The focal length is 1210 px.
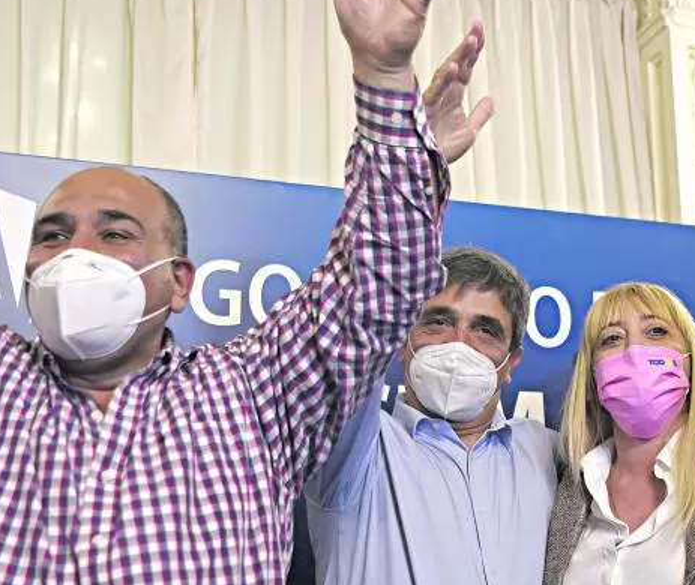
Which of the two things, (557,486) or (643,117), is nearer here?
(557,486)

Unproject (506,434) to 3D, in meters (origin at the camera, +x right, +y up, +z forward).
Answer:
(0.26, -0.23, 1.97)

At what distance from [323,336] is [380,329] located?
0.07 metres

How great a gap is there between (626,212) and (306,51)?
1.38 meters

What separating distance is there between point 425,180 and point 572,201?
130 inches

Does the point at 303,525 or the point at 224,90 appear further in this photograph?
the point at 224,90

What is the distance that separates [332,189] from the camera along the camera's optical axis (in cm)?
239

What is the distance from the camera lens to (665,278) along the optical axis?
2.52m

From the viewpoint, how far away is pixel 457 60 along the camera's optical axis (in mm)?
1694

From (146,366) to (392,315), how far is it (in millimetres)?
330

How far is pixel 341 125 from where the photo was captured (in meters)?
4.48

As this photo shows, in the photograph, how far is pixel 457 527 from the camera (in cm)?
179

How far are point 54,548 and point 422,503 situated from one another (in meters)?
0.59

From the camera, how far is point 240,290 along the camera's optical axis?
2.26 meters

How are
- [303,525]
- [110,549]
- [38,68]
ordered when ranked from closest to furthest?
[110,549] < [303,525] < [38,68]

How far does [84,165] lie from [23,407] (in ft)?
2.49

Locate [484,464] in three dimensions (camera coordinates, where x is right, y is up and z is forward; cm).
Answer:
(22, -27, 190)

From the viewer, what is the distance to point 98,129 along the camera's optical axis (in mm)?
4299

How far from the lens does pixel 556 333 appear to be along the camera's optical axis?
2.39 metres

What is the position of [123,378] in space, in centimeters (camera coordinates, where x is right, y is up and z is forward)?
(-29, -11, 158)

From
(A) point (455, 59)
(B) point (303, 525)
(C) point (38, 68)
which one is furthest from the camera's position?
(C) point (38, 68)

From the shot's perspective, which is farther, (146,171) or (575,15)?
(575,15)

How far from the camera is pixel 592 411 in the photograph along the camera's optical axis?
76.3 inches
